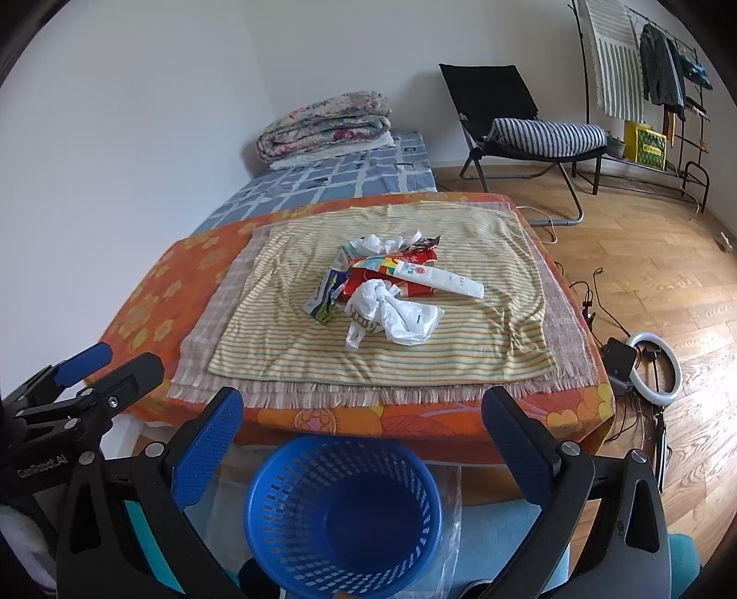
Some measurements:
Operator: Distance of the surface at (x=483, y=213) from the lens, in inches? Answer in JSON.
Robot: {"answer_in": 23}
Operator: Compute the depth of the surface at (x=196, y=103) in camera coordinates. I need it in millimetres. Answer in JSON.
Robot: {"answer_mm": 937}
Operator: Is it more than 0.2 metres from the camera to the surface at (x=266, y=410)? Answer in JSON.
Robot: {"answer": true}
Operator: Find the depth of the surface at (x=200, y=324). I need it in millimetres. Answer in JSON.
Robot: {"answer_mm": 489}
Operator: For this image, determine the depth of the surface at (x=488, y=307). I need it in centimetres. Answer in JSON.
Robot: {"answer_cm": 38}
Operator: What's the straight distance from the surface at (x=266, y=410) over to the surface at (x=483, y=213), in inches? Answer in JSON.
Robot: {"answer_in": 23}
